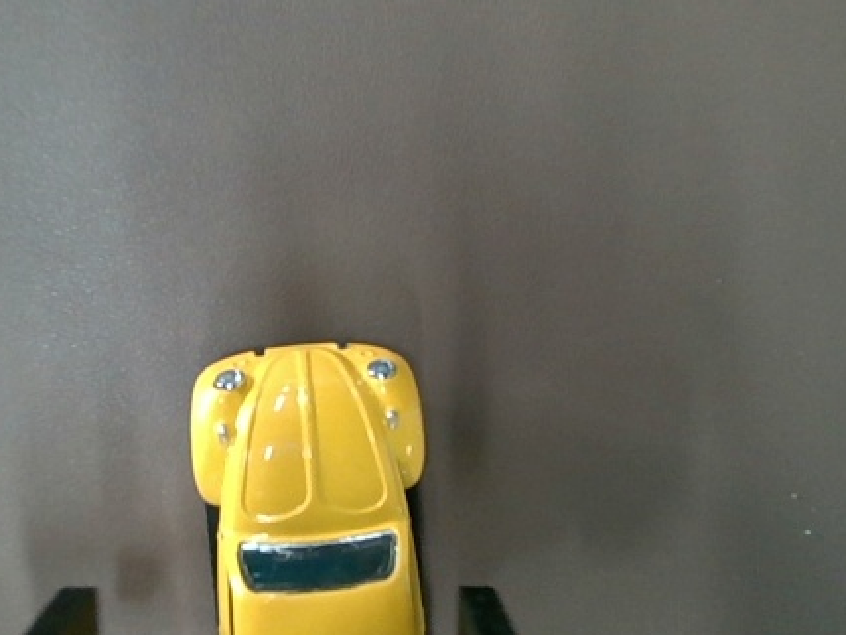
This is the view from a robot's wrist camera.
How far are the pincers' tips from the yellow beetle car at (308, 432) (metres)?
0.046 metres
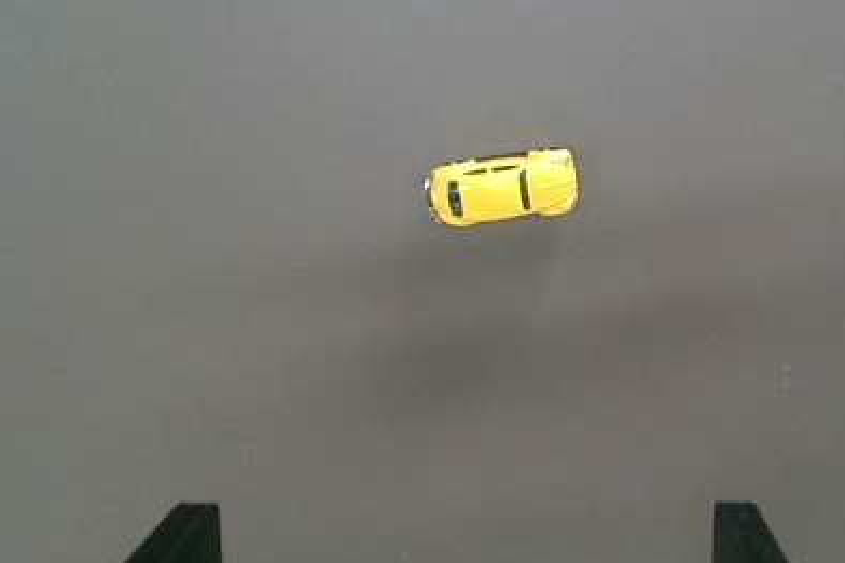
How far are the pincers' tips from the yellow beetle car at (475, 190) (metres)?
0.431 metres
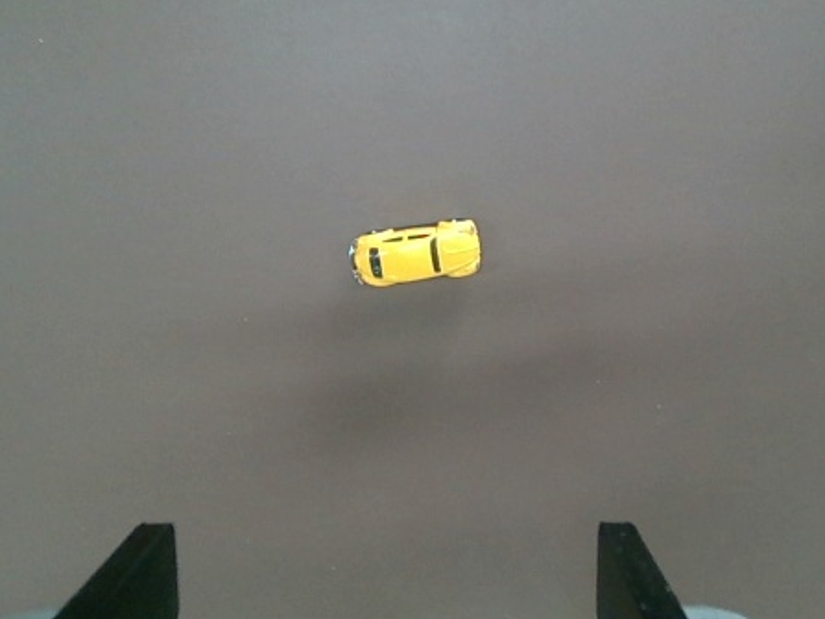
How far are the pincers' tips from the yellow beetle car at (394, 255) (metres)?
0.431 metres
